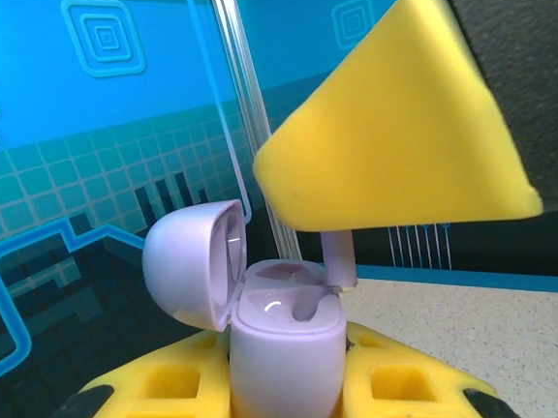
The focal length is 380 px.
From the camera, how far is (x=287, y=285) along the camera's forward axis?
73 mm

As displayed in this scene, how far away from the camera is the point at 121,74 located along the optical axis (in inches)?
24.05

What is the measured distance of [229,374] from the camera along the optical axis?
0.230 ft

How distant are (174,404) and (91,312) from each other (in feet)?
1.87

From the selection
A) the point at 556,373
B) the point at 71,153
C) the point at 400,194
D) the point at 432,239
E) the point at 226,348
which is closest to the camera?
the point at 400,194

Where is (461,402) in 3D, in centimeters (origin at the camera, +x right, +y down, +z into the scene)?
(2.8, 3.0, 5.7)

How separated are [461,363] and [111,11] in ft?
2.40

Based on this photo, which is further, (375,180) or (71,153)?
(71,153)

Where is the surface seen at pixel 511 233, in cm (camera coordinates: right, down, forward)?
(39.6, 4.2, 63.3)

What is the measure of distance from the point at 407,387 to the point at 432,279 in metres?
0.69

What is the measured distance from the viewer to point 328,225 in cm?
6.3

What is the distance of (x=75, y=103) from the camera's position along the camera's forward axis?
552 millimetres

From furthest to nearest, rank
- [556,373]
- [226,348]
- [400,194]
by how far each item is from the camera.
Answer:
[556,373] > [226,348] > [400,194]

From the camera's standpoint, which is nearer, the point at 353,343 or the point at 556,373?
the point at 353,343

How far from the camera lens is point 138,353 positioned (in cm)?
61.0

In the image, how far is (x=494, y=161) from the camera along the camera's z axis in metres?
0.05

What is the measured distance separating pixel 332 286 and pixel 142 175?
2.009 feet

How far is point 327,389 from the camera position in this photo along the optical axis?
60mm

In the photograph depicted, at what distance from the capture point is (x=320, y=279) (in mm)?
78

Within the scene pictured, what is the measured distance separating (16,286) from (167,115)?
0.36 m

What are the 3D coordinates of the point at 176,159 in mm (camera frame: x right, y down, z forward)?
(-187, -91, 689)

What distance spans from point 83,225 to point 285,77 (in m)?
0.47

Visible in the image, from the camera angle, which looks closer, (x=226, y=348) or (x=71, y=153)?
(x=226, y=348)
